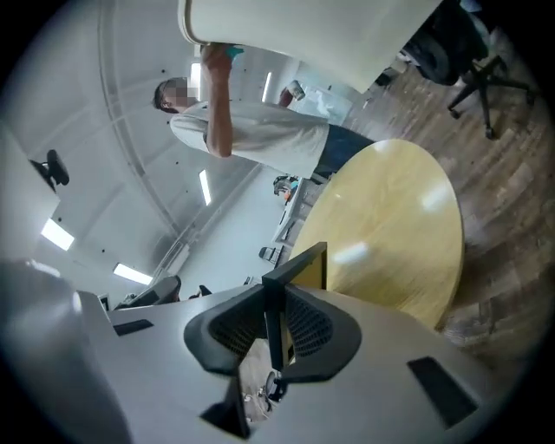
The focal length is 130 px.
camera-to-point at (205, 194) distance - 345 cm
camera-to-point at (198, 231) distance - 398 cm
camera-to-point at (217, 237) distance - 464 cm
camera-to-point at (344, 241) distance - 26 cm
camera-to-point at (174, 155) distance - 266 cm
camera-to-point at (235, 267) distance - 426 cm
